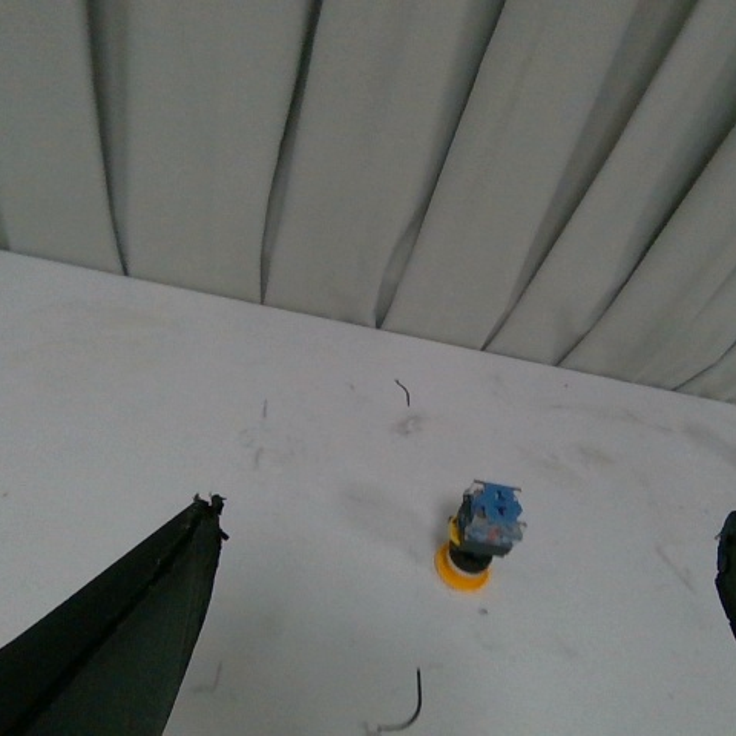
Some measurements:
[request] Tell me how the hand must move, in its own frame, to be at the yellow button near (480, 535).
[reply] Move 0.035 m right, 0.198 m down and 0.193 m forward.
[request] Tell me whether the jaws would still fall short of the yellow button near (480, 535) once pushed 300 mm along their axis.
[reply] no
